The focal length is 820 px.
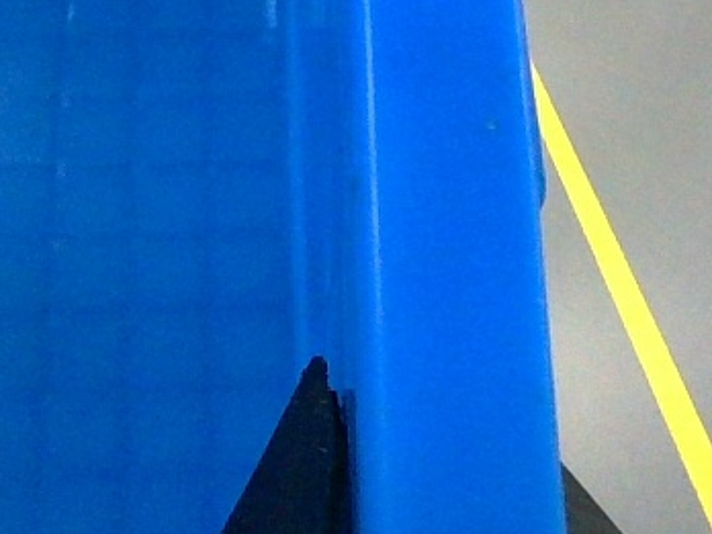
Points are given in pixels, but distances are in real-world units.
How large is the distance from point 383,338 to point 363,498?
1.3 cm

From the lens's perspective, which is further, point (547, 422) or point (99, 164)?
point (99, 164)

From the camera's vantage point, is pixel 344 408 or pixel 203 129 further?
pixel 203 129

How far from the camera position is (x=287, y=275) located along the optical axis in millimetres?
229

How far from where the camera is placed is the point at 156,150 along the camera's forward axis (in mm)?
228

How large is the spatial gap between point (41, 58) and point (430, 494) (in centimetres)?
20.5

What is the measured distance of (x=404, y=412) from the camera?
0.07 metres

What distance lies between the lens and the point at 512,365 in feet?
0.23

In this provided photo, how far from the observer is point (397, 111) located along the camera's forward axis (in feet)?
0.23

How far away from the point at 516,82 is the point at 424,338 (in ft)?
0.08

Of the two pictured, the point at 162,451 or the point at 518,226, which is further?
the point at 162,451

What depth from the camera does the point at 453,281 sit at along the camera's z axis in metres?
0.07

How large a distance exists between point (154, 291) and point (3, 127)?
65mm

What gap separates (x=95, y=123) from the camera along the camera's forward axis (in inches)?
8.97

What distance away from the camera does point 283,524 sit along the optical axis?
0.07 m

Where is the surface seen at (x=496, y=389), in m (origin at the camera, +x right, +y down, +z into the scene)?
(0.012, 0.010, 0.069)

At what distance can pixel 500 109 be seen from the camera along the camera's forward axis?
71mm

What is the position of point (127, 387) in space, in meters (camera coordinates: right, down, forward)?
(-0.059, 0.031, 0.215)

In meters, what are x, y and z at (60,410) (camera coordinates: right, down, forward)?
(-0.076, 0.037, 0.212)

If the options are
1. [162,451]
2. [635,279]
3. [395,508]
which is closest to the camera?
[395,508]

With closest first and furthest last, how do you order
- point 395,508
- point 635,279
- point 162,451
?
1. point 395,508
2. point 162,451
3. point 635,279

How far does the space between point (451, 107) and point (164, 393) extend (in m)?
0.16

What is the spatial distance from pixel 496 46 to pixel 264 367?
163mm
